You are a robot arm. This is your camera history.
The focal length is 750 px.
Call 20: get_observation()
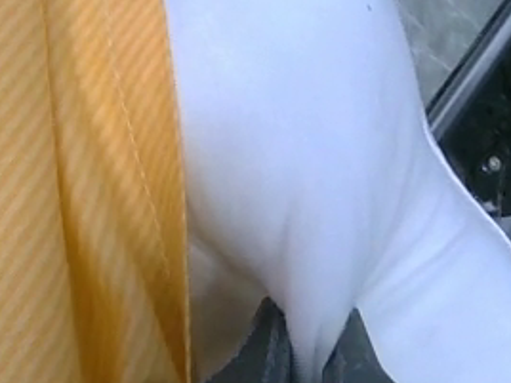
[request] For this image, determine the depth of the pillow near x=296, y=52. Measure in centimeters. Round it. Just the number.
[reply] 16
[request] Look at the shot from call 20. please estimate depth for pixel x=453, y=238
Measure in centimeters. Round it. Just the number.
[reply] 17
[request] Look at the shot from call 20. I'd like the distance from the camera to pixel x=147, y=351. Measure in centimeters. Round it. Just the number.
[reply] 14
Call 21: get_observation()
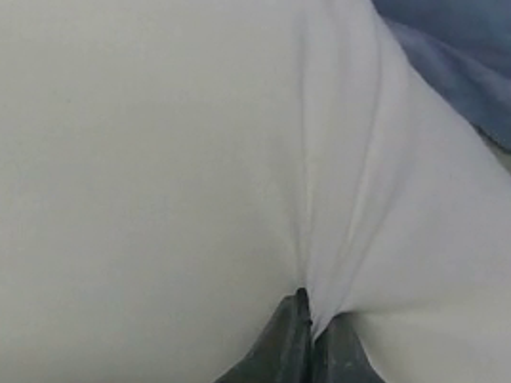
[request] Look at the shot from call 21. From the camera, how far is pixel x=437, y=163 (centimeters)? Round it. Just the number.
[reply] 16
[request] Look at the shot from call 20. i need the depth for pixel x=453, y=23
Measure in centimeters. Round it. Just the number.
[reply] 52
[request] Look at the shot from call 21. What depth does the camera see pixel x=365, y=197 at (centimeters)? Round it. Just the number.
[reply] 15
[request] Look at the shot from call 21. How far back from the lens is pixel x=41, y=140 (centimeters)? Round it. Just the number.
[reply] 16
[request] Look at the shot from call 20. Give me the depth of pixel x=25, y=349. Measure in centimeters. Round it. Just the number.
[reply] 14
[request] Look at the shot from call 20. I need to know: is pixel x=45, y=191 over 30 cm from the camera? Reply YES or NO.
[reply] NO
